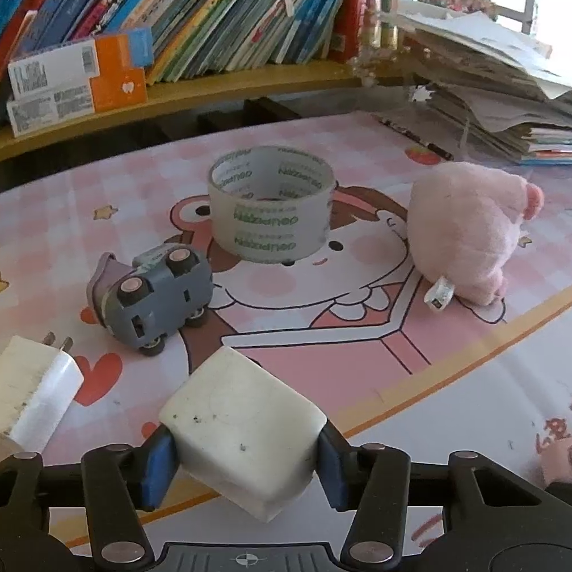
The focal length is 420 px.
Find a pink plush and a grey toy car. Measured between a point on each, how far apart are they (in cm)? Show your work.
Pink plush: at (469, 230), depth ≈ 19.8 cm
Grey toy car: at (151, 292), depth ≈ 19.7 cm
Difference in the image plane ≈ 16.6 cm
Depth difference = 19.8 - 19.7 = 0.1 cm
Total distance = sqrt(difference in the image plane^2 + depth difference^2) = sqrt(16.6^2 + 0.1^2) = 16.6 cm
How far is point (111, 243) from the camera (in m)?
0.284
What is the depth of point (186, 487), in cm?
16.8
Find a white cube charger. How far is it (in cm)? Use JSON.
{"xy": [242, 431], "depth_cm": 13.3}
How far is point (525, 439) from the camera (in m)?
0.173
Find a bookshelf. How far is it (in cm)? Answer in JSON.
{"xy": [134, 8], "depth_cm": 34.9}
